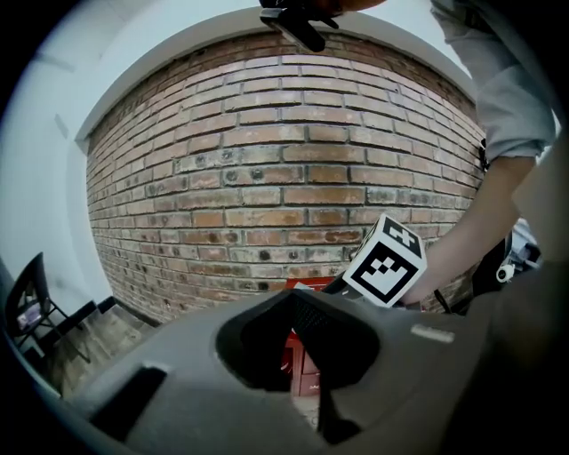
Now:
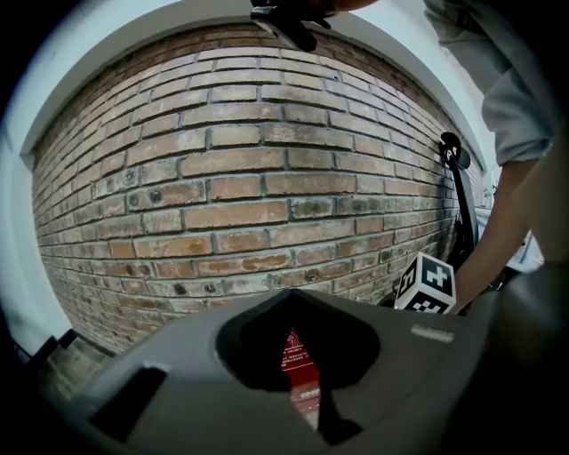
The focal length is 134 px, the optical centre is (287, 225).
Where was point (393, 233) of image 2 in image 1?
[438, 226]
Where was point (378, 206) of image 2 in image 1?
[428, 201]
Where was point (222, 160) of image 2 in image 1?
[318, 152]
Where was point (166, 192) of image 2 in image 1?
[268, 172]
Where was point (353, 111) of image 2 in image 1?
[410, 120]
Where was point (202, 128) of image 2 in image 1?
[300, 124]
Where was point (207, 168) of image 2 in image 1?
[306, 157]
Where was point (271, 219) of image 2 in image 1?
[352, 202]
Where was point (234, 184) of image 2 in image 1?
[327, 171]
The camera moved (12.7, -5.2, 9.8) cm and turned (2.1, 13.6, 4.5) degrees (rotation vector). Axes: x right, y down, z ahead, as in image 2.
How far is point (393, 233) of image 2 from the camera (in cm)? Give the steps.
Same point in image 1: (438, 226)
Lens distortion: too large to triangulate
Estimated depth ≈ 39.5 cm
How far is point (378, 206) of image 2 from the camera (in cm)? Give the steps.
Same point in image 1: (428, 201)
Lens distortion: too large to triangulate
Estimated depth ≈ 36.0 cm
